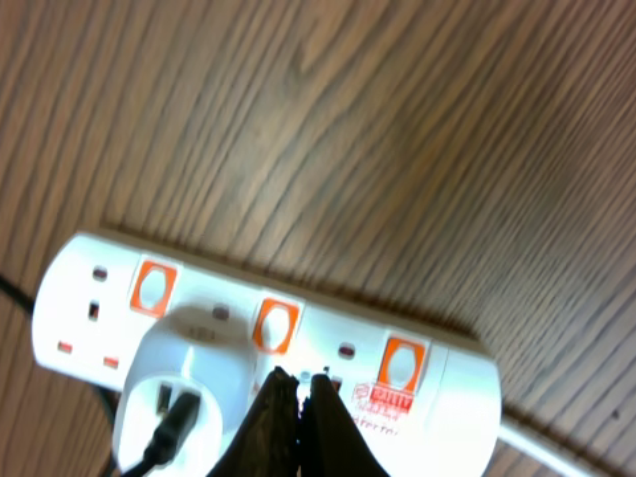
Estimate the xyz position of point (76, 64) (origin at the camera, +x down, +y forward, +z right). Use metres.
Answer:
(-0.077, 0.186, -0.107)

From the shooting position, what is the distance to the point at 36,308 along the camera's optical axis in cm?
18.5

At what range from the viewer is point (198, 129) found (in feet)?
0.615

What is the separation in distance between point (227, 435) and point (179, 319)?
46 mm

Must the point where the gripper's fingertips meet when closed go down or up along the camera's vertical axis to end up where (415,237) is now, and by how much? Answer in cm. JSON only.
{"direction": "up", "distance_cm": 3.5}

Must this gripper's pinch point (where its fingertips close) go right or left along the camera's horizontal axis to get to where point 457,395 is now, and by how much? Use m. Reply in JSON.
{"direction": "right", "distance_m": 0.059}

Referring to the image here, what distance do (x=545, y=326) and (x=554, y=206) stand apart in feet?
0.179

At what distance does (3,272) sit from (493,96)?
0.245m

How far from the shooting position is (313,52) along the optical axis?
0.176 meters

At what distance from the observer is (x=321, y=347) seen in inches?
7.01

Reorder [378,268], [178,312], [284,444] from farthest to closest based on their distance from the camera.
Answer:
[378,268] → [178,312] → [284,444]

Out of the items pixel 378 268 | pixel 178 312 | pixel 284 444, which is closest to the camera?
pixel 284 444

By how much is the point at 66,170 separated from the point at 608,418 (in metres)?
0.277

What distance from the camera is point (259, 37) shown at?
0.177 m

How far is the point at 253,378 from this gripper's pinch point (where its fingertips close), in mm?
74

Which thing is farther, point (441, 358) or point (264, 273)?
point (264, 273)

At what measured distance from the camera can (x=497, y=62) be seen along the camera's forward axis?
6.73 inches

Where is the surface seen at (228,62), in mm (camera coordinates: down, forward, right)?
(-74, 180, -38)

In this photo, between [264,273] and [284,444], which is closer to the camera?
[284,444]

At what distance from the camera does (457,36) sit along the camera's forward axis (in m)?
0.170

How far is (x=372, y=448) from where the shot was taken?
185 millimetres

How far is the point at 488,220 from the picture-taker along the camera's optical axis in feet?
0.608

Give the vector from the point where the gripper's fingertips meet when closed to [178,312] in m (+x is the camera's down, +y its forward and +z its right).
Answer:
(-0.005, 0.078, -0.054)

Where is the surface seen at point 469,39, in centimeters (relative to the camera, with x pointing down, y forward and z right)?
(-7.9, 17.0, 6.0)

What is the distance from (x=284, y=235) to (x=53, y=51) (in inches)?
5.15

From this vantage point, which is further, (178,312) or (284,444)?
(178,312)

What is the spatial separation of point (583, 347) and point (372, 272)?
0.100 m
